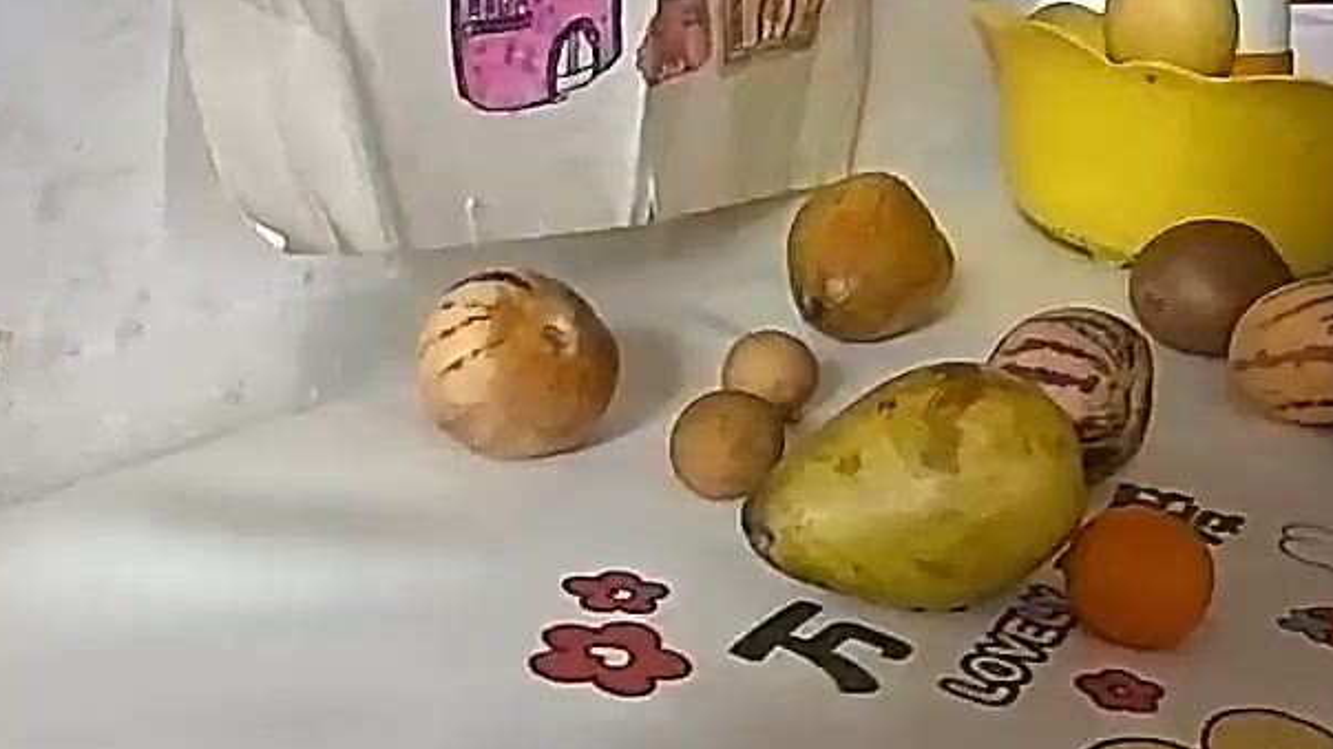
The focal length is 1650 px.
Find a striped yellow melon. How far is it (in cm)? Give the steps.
Position in the image: (1307, 350)
Edge pixels: (1309, 279), (1309, 425)
Size in the image = 425 - 279 = 146 px
Physical size: about 4.7 cm
Depth = focal length * physical size / size in the image = 1650 * 4.7 / 146 = 53.1 cm
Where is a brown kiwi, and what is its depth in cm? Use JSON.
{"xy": [1197, 279], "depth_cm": 57.6}
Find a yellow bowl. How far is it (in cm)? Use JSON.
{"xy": [1110, 149], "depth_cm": 65.8}
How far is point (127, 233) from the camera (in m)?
0.347
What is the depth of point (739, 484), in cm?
39.8
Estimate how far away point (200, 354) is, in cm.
38.0
